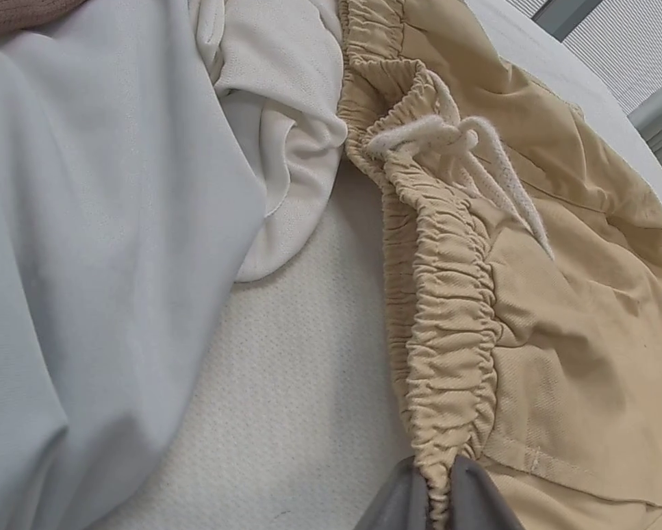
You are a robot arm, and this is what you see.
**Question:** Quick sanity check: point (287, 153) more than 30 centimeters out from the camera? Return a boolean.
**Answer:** False

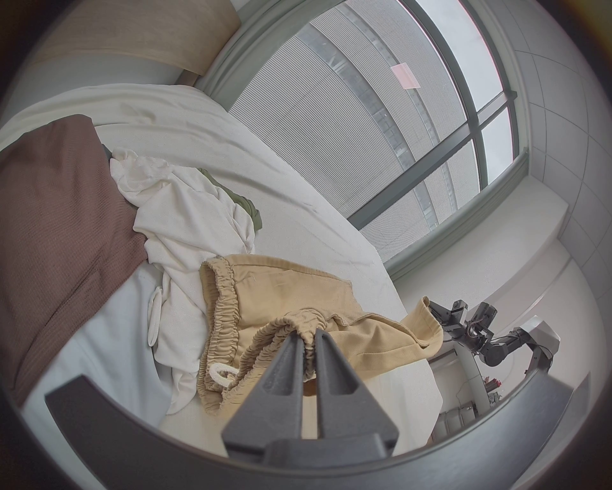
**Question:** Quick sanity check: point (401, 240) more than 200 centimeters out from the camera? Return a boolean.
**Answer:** False

